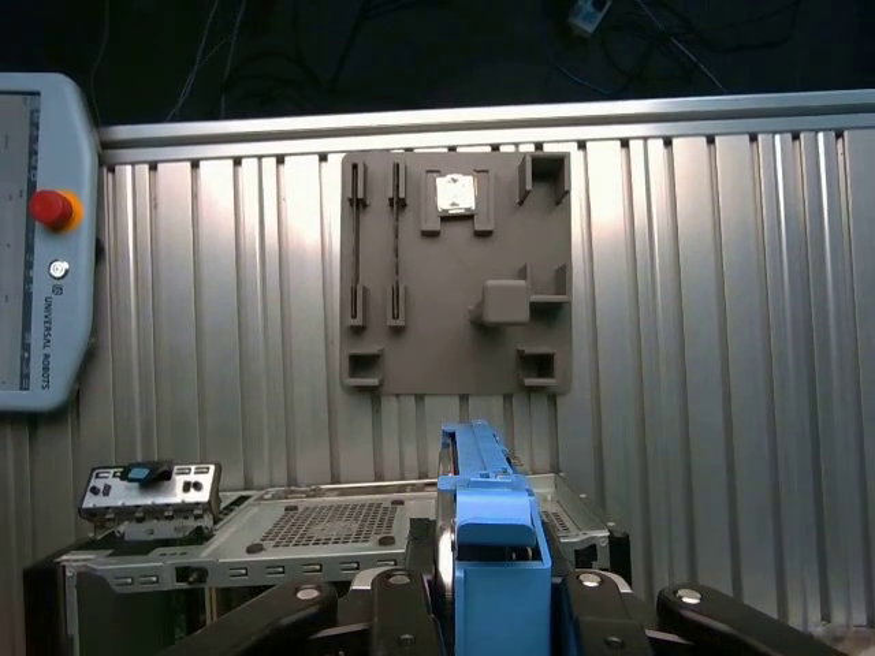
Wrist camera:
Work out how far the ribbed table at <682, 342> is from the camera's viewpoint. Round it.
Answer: About 0.49 meters.
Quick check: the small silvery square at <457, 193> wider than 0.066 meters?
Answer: No.
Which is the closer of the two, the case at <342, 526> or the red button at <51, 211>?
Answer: The case.
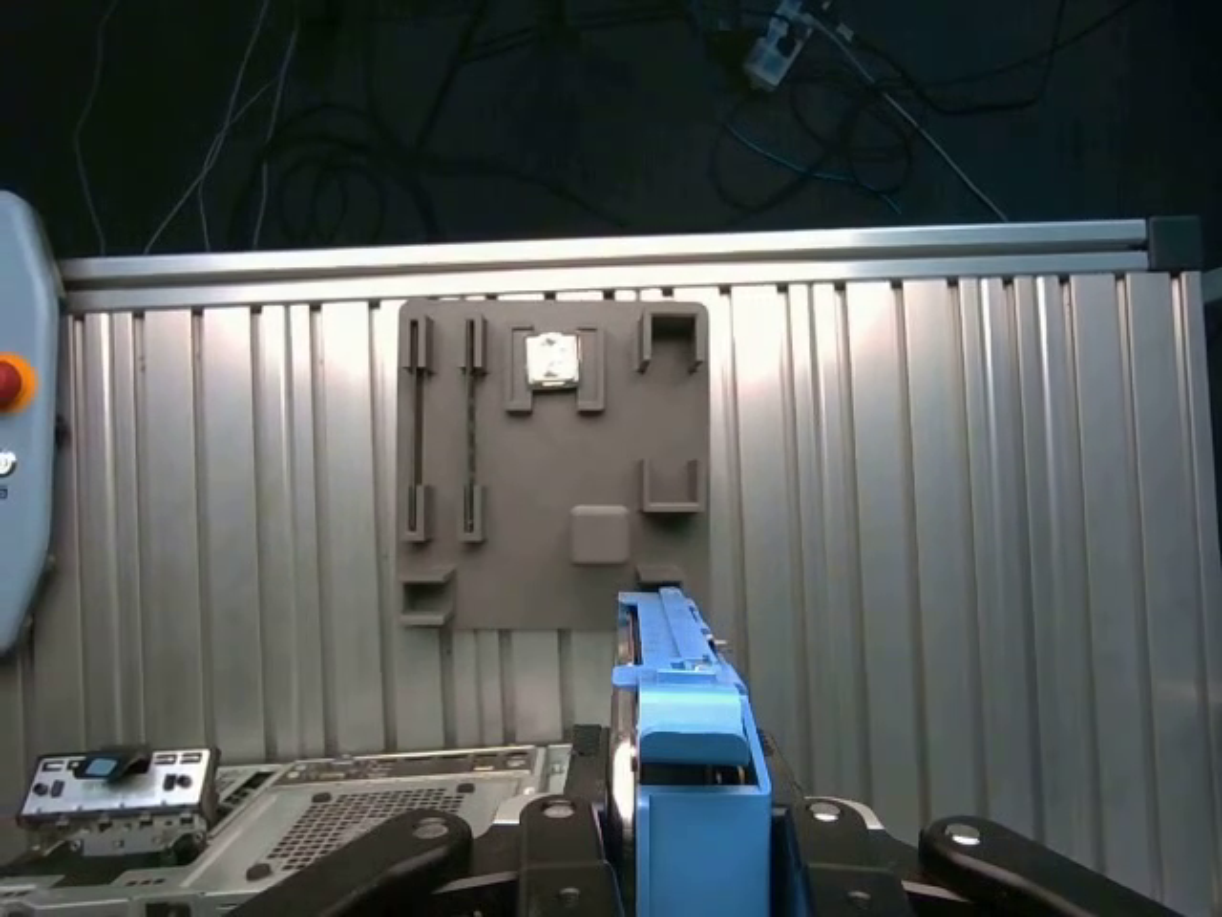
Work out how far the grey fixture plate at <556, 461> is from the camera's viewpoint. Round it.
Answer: About 0.50 meters.
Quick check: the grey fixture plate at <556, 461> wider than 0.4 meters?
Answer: No.
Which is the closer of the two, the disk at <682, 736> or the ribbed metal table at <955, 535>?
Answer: The disk.
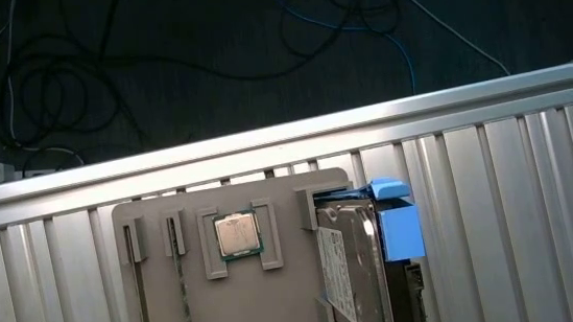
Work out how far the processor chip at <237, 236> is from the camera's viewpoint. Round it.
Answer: About 0.34 meters.
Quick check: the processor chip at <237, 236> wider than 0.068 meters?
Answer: No.
